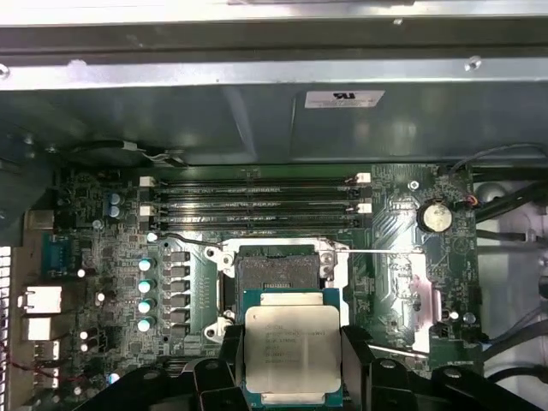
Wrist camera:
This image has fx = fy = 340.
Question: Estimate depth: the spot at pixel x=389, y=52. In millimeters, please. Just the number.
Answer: 98

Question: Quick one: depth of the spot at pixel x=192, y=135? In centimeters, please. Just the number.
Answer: 18.5

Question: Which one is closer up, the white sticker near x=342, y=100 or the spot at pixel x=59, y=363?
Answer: white sticker near x=342, y=100

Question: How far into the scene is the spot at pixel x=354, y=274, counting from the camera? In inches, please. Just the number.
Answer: 9.4

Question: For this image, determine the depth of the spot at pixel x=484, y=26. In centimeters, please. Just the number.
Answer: 9.7

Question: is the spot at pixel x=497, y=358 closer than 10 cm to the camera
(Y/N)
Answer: N

